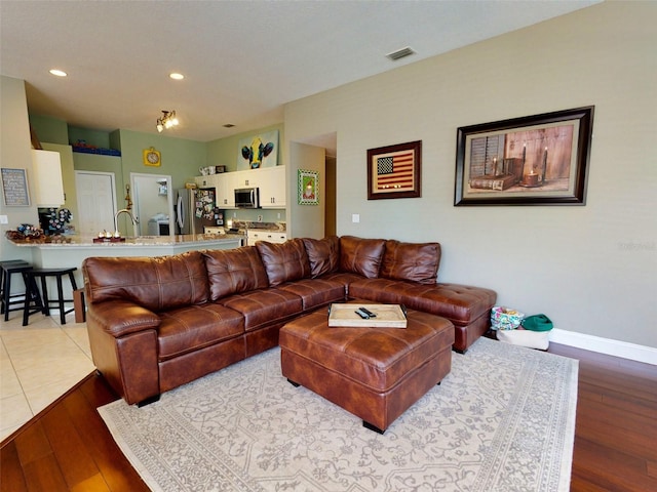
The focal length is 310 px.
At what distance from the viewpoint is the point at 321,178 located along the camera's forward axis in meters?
5.74

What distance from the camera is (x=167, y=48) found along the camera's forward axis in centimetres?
322

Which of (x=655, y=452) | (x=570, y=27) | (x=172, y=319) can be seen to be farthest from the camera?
(x=570, y=27)

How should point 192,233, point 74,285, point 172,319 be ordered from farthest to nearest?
point 192,233 → point 74,285 → point 172,319

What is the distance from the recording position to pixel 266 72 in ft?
12.6

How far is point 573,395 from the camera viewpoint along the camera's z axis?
6.79ft

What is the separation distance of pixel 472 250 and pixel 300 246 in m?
1.94

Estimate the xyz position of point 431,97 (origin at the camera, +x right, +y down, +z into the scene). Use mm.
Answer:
(1177, -1692, 3553)

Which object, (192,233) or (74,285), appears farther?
(192,233)

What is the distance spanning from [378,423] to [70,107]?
650 centimetres

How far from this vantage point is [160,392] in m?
2.05

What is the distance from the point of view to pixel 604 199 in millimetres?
2650

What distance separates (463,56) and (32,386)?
4756 millimetres

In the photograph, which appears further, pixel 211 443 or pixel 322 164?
pixel 322 164

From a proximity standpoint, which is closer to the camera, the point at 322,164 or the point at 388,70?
the point at 388,70

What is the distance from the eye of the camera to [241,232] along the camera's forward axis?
6.72 m

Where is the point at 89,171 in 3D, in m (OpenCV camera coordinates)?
(-4.84, -1.51, 6.32)

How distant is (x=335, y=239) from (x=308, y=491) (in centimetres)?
309

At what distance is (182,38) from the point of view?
9.92ft

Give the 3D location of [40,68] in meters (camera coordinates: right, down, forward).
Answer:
(-3.38, -2.09, 3.66)

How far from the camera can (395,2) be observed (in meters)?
2.54

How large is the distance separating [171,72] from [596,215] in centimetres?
474

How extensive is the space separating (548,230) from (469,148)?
1127 mm
